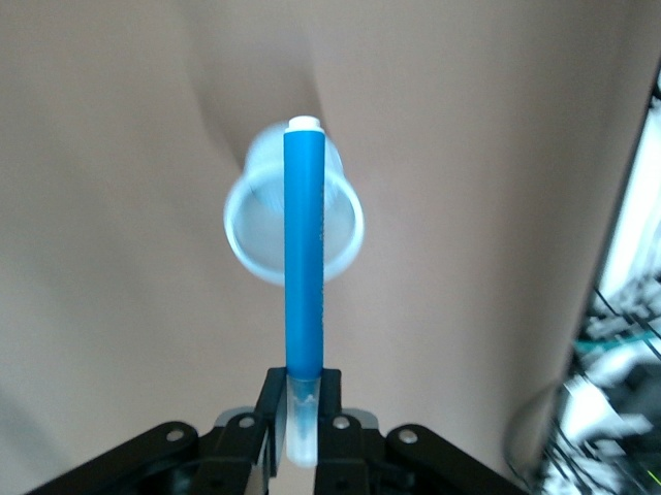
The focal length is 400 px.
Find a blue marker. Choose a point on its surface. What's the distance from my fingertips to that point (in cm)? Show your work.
Where the fingertips would meet: at (306, 394), depth ~ 16.4 cm
Blue marker: at (304, 134), depth ~ 12.9 cm
Forward = object depth - fingertip depth = 12.9 - 16.4 = -3.5 cm
Right of the fingertips ~ 0.1 cm
Down from the fingertips ~ -9.7 cm
Distance = sqrt(forward**2 + right**2 + down**2) = sqrt((-3.5)**2 + 0.1**2 + (-9.7)**2) = 10.3 cm
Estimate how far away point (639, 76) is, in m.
0.319
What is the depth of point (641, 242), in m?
0.410
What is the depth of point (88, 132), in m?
0.303
